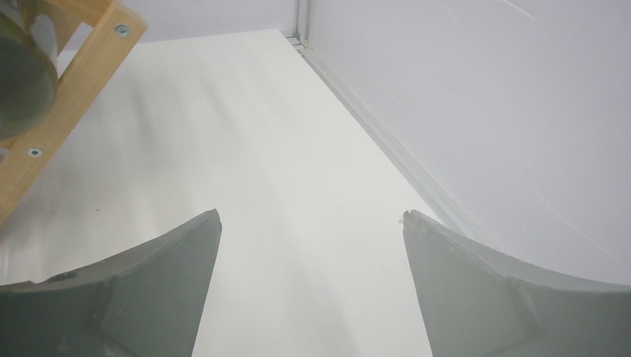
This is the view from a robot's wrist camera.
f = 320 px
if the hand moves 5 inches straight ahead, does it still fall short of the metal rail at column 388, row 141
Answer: yes
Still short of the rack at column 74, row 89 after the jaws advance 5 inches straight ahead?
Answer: no
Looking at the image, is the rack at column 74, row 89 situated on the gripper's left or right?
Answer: left
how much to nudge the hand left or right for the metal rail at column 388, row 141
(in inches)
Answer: 3.9 inches right
